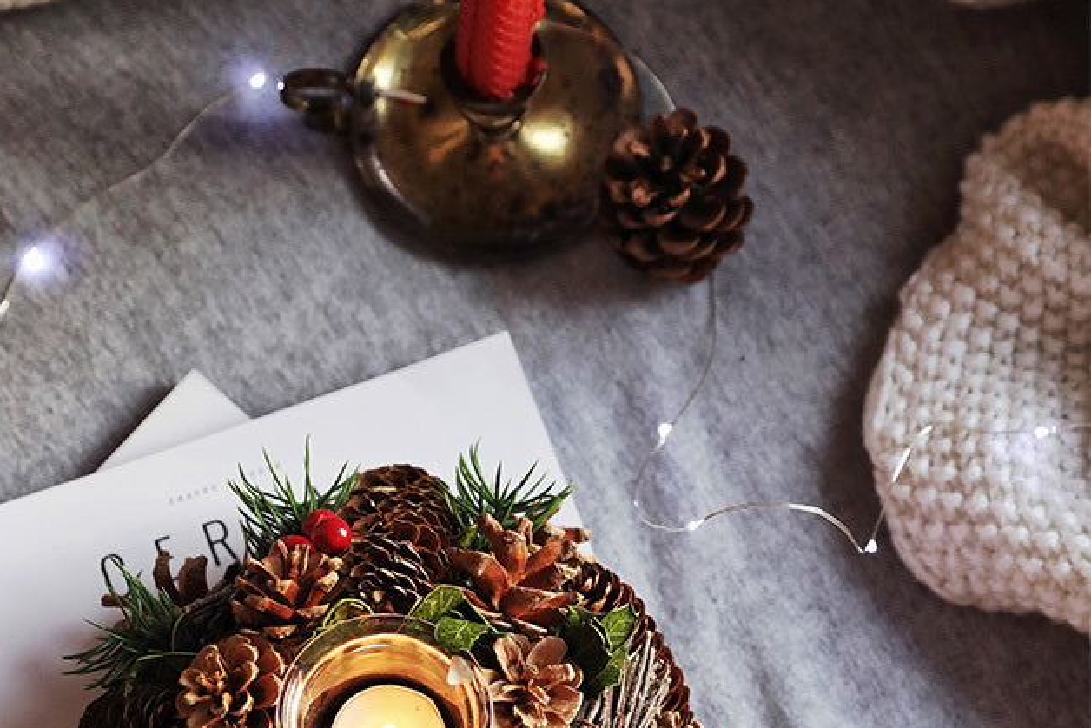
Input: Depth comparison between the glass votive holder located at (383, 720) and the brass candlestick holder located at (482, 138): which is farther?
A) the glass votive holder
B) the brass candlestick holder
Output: B
